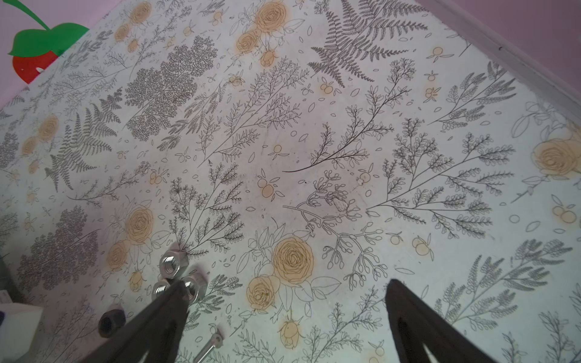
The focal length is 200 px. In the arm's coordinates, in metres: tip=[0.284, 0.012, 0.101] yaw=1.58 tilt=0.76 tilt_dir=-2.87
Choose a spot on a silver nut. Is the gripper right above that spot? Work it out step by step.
Silver nut: pixel (174, 259)
Going straight down, the gripper lands at: (312, 267)
Offset right in the picture ≈ -0.144 m
Offset up in the picture ≈ 0.003 m
Picture right, in the arm's axes = (cos(yaw), sin(yaw)) = (cos(1.58), sin(1.58)) = (-0.009, 1.000)
Picture up, in the arm's axes = (-sin(yaw), cos(yaw)) = (-1.000, -0.009)
Move = offset right × picture right + offset up × picture up = -0.144 × (-0.009, 1.000) + 0.003 × (-1.000, -0.009) = (-0.002, -0.144) m
Target = tip + move = (0.284, 0.012) + (-0.002, -0.144) = (0.282, -0.132) m
Distance to move = √((-0.002)² + (-0.144)²) = 0.144 m
Lined up (within 0.02 m)? 0.144 ≥ 0.02, so no
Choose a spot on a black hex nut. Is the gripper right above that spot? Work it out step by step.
Black hex nut: pixel (112, 322)
Going straight down, the gripper lands at: (312, 267)
Offset right in the picture ≈ -0.207 m
Offset up in the picture ≈ -0.056 m
Picture right, in the arm's axes = (cos(yaw), sin(yaw)) = (cos(1.58), sin(1.58)) = (-0.009, 1.000)
Picture up, in the arm's axes = (-sin(yaw), cos(yaw)) = (-1.000, -0.009)
Move = offset right × picture right + offset up × picture up = -0.207 × (-0.009, 1.000) + (-0.056) × (-1.000, -0.009) = (0.058, -0.206) m
Target = tip + move = (0.284, 0.012) + (0.058, -0.206) = (0.342, -0.194) m
Distance to move = √(0.058² + (-0.206)²) = 0.214 m
Lined up (within 0.02 m)? 0.214 ≥ 0.02, so no
